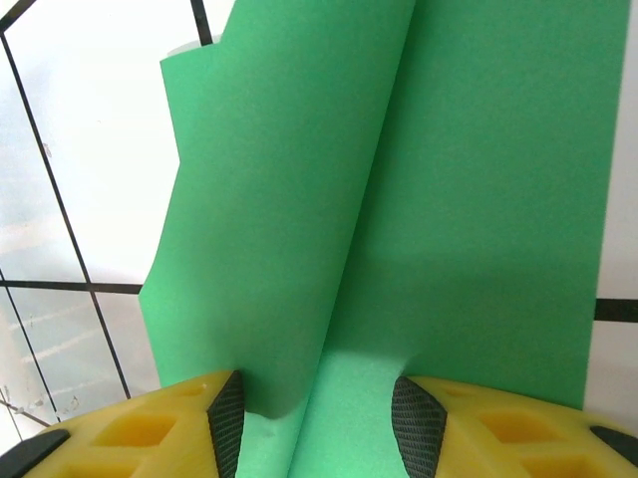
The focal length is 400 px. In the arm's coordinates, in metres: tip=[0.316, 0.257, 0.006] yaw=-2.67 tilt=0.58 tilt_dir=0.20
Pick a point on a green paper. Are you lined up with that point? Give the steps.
Green paper: pixel (277, 107)
Going straight down, the gripper lands at: (327, 388)
Error right in the image ≈ -0.007 m
Error up in the image ≈ 0.063 m
Image right, in the arm's axes = (cos(yaw), sin(yaw)) = (cos(-2.67), sin(-2.67)) = (-0.891, -0.454)
Image up, in the arm's axes = (-sin(yaw), cos(yaw)) = (0.454, -0.891)
Move = error right × image right + error up × image up = -0.007 × (-0.891, -0.454) + 0.063 × (0.454, -0.891) = (0.035, -0.053) m
Goal = tip + move = (0.316, 0.257) + (0.035, -0.053) = (0.351, 0.204) m
Length of the move = √(0.035² + (-0.053)²) = 0.064 m
Lined up (within 0.02 m)? 0.064 ≥ 0.02, so no
